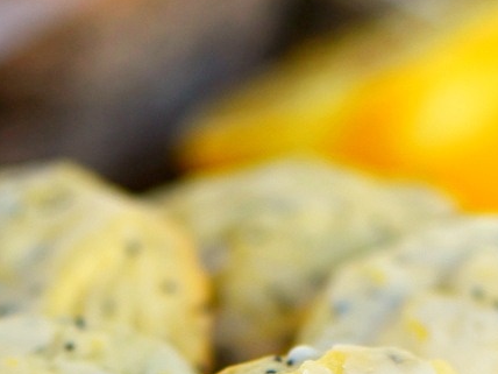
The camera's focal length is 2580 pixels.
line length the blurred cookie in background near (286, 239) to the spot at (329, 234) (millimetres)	6
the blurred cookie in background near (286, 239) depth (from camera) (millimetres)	351
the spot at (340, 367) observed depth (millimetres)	297
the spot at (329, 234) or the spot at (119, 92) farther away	spot at (119, 92)
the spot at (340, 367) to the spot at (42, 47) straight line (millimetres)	209
